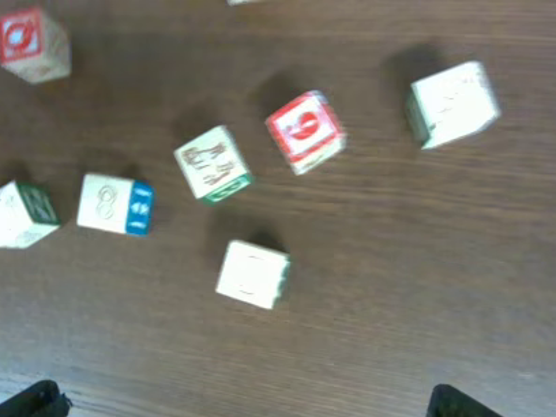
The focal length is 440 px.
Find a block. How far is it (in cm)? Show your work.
Pixel: (305, 128)
Edges: (279, 148), (334, 115)
Apparent span = √((334 − 279)² + (148 − 115)²) = 64 px
Actual span ≈ 3.3 cm
Depth = focal length × actual span / apparent span = 440 × 3.3 / 64 = 22.7 cm
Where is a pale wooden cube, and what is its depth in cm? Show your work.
Pixel: (18, 213)
Edges: (4, 187), (32, 244)
Apparent span = √((32 − 4)² + (244 − 187)²) = 64 px
Actual span ≈ 4.1 cm
Depth = focal length × actual span / apparent span = 440 × 4.1 / 64 = 28.2 cm
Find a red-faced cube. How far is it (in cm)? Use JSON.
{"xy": [33, 38], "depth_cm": 26.8}
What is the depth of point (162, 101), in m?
0.282
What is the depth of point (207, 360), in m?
0.270
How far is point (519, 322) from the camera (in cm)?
23.7
